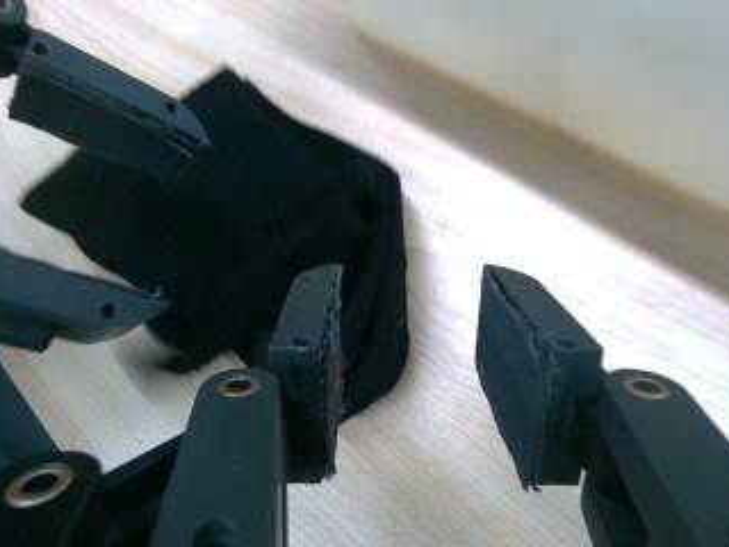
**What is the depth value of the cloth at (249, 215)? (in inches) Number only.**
6.9

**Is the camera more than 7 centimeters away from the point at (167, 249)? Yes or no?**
Yes.

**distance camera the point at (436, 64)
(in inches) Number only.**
7.2

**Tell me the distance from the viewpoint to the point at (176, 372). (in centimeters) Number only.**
17.8

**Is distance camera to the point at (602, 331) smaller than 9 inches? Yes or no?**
Yes.

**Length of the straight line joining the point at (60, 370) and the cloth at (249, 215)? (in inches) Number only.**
3.9

